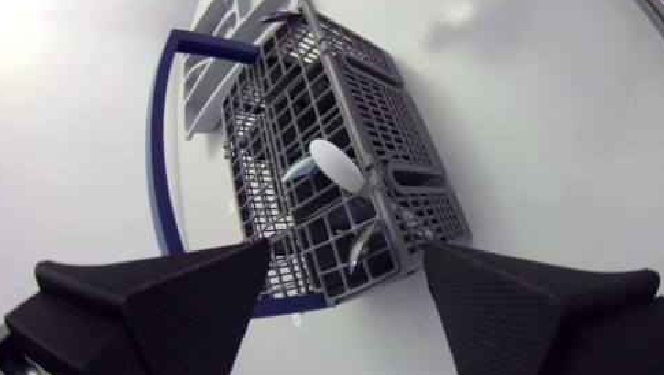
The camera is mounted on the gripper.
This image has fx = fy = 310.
The spot at (287, 216) and the spot at (265, 356): which is further from the camera?
The spot at (265, 356)
Can you tell how far the spot at (532, 103) is from the camera?
Approximately 20.3 cm
In the actual world, the spot at (551, 75) is how far from the spot at (287, 216)?
Approximately 23.4 cm
